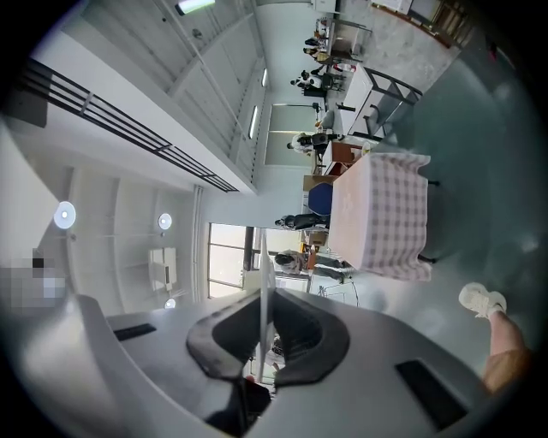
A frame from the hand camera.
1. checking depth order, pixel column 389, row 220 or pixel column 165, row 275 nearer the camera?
pixel column 389, row 220
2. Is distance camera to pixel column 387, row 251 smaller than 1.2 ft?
no
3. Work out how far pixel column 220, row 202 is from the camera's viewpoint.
approximately 15.4 ft
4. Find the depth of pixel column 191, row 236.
approximately 14.1 ft
